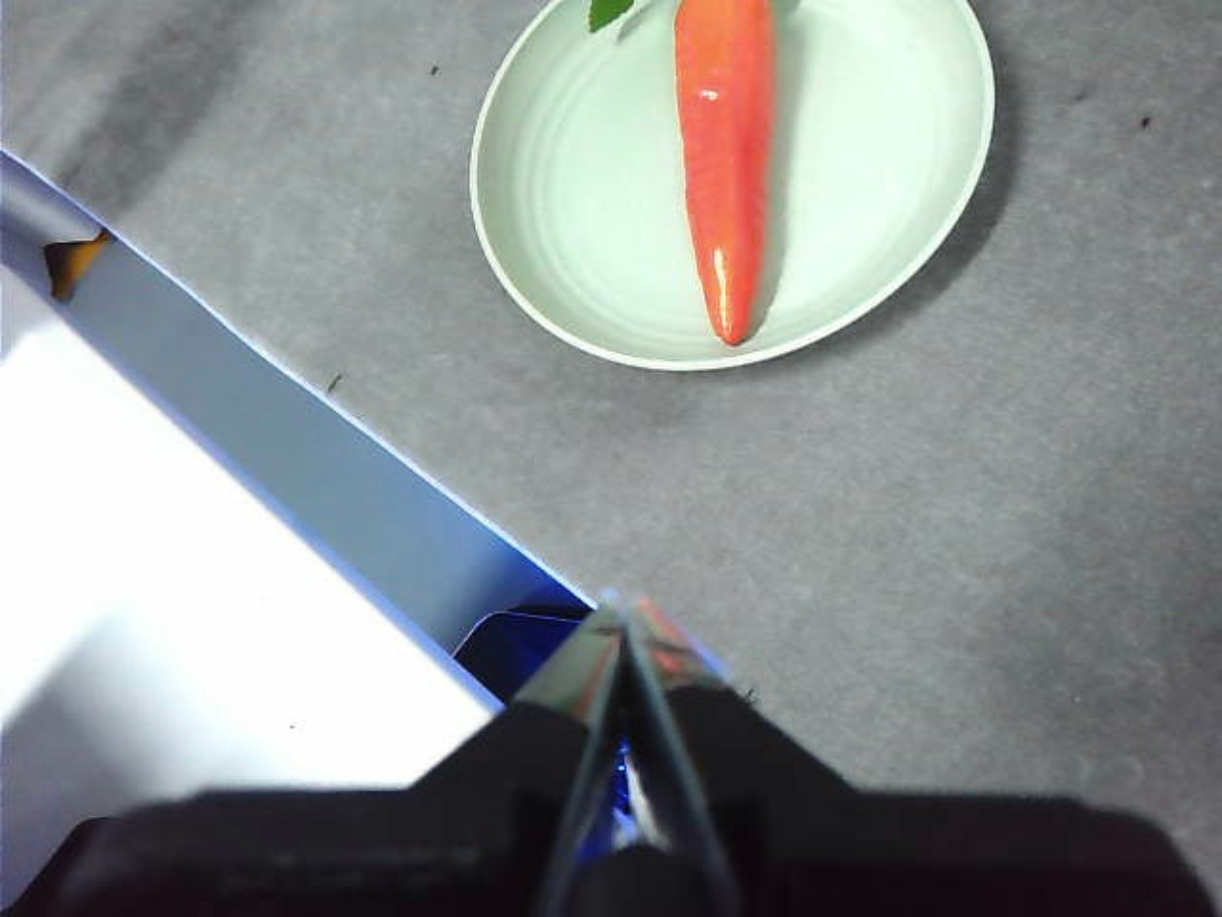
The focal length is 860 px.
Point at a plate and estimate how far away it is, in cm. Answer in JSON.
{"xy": [884, 81], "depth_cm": 33.3}
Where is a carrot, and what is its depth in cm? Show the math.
Pixel: (722, 37)
Opposite edges: (686, 172), (766, 172)
Size in pixels = 766 - 686 = 80 px
True size ~ 3.0 cm
Distance from the camera = focal length * true size / size in pixels = 860 * 3.0 / 80 = 32.2 cm
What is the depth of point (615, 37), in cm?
38.0
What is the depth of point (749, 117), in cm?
31.6
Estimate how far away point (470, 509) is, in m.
0.335
